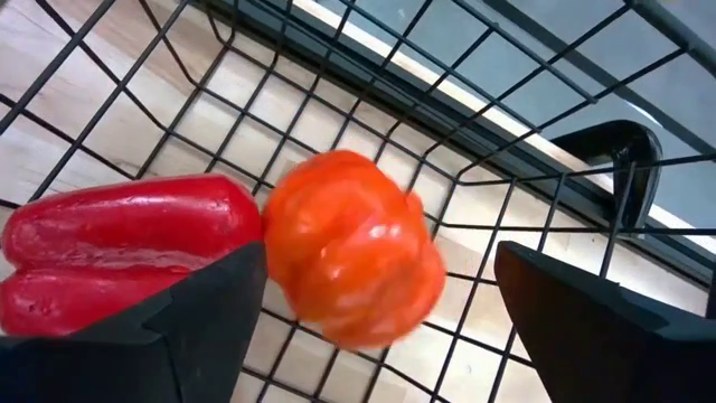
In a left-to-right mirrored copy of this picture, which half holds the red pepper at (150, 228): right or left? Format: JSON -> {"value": "right"}
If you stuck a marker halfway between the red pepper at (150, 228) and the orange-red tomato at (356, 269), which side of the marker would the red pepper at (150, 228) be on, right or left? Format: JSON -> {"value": "left"}
